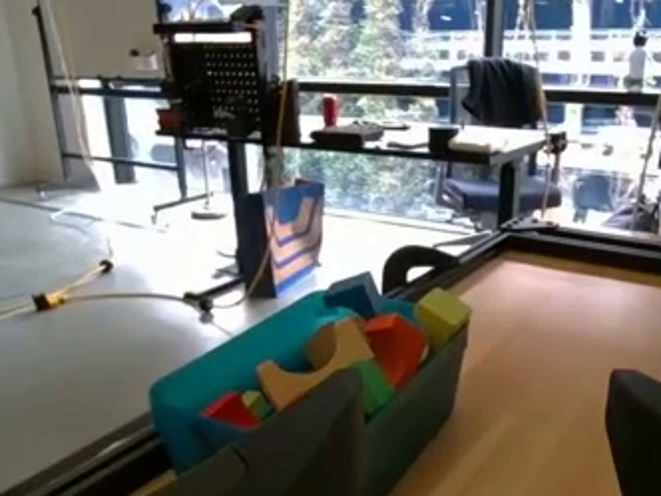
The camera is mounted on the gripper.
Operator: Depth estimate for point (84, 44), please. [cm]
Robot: Somewhere near 458.6 centimetres.
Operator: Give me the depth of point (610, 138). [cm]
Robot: I'd say 331.3 centimetres.
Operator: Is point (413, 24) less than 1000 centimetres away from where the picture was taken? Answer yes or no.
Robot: yes
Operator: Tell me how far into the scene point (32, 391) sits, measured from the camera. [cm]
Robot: Approximately 236.3 centimetres.
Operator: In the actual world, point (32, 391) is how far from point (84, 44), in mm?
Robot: ~2943 millimetres
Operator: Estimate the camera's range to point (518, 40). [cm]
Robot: 350.8 centimetres from the camera.
